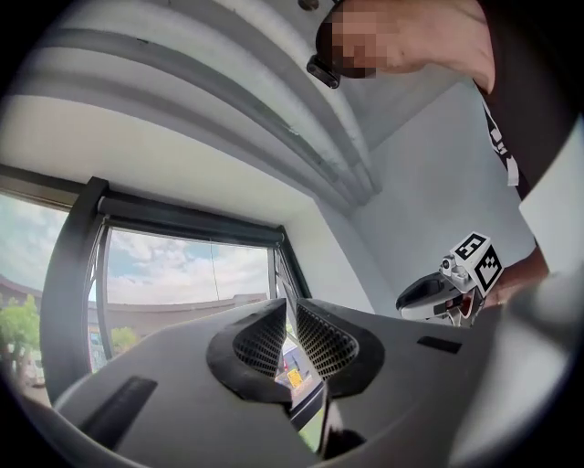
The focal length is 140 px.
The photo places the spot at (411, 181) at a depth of 44.9in.
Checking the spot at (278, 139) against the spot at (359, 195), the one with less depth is the spot at (278, 139).
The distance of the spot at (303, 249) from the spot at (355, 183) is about 30.1in.
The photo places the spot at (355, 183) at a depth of 41.8in.
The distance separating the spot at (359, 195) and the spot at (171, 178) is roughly 54.9in.
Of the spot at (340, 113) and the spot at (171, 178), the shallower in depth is the spot at (171, 178).
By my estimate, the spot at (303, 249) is 28.9in from the camera.
